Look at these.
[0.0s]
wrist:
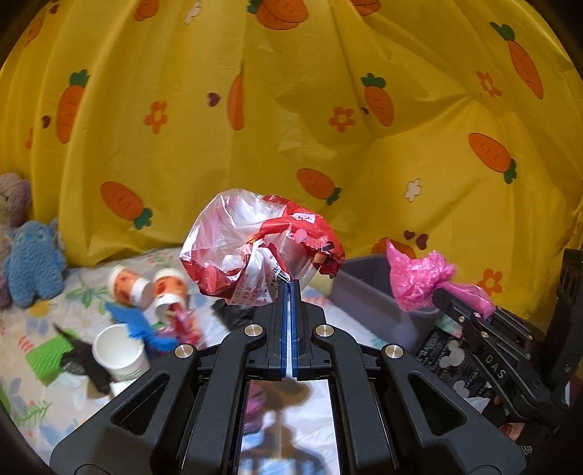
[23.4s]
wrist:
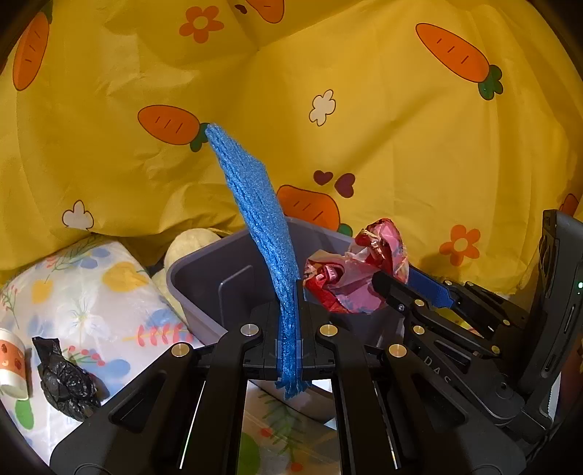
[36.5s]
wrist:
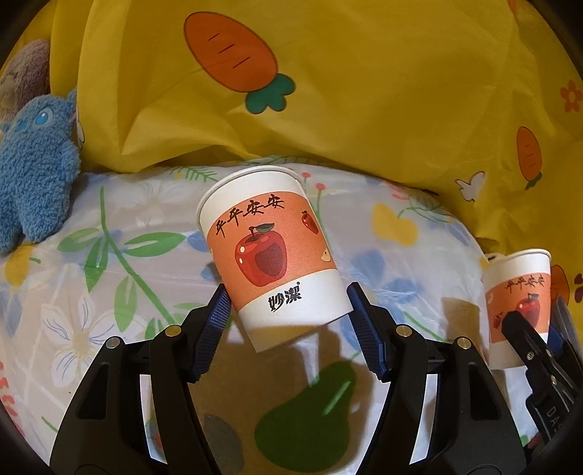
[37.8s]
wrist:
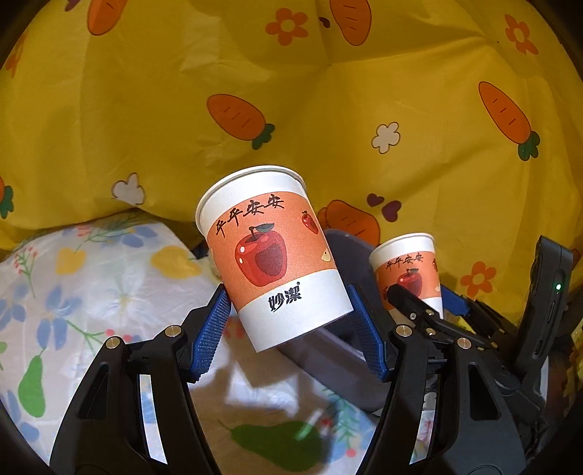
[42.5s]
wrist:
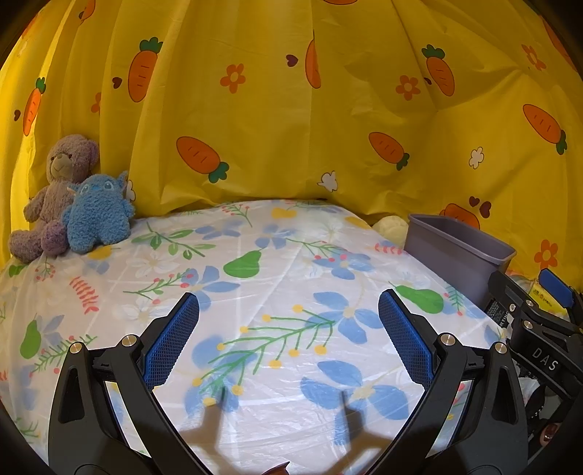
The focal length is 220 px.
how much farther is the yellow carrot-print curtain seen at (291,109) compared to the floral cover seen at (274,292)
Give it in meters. 0.150
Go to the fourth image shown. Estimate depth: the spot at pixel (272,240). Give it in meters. 0.093
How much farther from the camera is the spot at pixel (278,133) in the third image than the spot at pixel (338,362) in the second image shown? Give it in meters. 0.202
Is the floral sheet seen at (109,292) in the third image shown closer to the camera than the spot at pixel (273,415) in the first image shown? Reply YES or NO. YES
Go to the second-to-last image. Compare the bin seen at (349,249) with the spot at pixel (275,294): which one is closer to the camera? spot at pixel (275,294)
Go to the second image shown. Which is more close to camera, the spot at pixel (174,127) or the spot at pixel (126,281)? spot at pixel (126,281)
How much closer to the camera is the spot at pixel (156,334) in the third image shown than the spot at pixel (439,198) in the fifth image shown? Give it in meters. 0.482
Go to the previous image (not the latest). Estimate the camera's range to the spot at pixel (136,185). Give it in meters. 0.274
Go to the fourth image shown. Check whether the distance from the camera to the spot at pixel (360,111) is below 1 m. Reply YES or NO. YES
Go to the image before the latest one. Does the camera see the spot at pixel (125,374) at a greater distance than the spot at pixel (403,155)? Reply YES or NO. NO
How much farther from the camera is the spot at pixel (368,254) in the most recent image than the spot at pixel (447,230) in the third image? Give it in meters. 0.162
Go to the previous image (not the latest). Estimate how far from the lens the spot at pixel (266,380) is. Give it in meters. 0.193
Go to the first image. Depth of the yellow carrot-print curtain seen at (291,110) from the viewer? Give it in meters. 0.573
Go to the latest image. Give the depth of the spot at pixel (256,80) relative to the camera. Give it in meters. 0.432
